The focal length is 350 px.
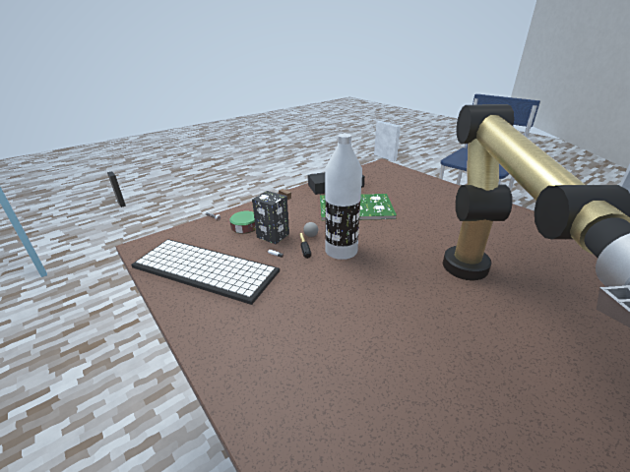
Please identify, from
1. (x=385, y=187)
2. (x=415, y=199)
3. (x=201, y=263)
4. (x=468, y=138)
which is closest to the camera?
(x=468, y=138)

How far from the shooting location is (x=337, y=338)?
67.9 cm

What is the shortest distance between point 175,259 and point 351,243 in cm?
45.4

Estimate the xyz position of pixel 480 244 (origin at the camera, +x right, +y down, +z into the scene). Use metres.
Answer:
(0.379, 0.019, 0.790)

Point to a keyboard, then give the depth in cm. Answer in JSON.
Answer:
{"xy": [208, 270], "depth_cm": 84.3}

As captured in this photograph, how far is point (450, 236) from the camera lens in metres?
0.989

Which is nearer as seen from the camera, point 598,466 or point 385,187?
point 598,466

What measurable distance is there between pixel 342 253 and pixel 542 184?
0.468 m

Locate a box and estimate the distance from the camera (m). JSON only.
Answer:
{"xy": [271, 216], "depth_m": 0.925}

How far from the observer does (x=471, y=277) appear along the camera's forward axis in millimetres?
813

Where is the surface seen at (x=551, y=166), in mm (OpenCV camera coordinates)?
(384, -113, 561)

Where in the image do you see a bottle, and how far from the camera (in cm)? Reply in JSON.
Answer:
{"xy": [343, 201], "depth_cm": 81.4}

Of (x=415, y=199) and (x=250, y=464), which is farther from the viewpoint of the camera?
(x=415, y=199)

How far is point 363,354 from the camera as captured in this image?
0.646m

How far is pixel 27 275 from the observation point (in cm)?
215.0

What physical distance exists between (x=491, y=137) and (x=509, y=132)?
0.106 ft

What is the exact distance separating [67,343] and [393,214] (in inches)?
66.21

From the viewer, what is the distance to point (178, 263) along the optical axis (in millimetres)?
874

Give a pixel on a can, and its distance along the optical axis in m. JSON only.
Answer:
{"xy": [242, 222], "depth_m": 1.006}

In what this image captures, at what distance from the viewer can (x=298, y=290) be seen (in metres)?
0.802

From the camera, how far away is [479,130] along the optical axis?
72.4 centimetres
